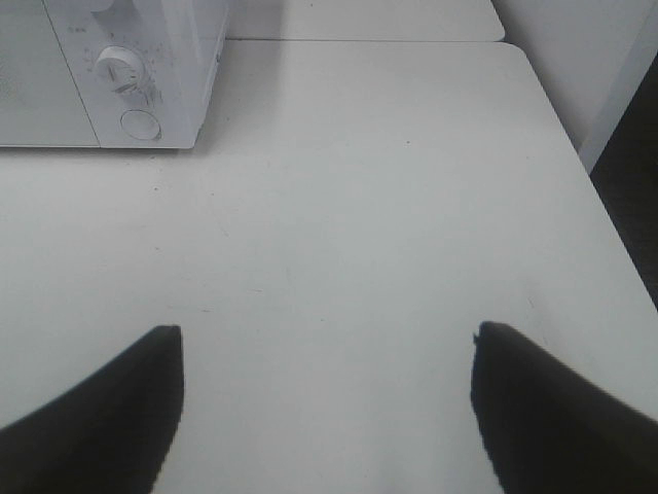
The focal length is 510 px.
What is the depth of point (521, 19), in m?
0.716
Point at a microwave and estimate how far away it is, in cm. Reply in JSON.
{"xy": [99, 72], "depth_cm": 43.2}
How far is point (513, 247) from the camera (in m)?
0.457
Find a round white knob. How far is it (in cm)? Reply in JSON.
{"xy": [119, 67], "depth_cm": 42.8}
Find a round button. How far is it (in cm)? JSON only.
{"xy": [140, 124], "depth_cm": 49.1}
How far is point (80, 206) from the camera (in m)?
0.482
